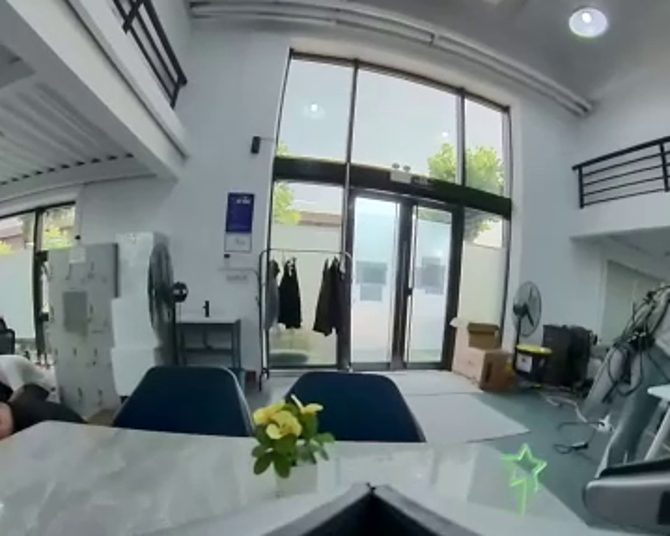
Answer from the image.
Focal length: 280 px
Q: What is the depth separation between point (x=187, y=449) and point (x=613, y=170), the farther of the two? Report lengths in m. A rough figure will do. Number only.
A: 2.8
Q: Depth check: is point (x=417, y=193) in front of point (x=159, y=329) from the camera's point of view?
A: No.
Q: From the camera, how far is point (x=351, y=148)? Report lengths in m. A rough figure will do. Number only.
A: 3.7
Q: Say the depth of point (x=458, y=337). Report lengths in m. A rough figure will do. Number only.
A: 3.5
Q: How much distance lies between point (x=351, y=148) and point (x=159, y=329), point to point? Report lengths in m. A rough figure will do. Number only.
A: 3.0
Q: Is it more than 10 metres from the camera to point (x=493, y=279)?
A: No.
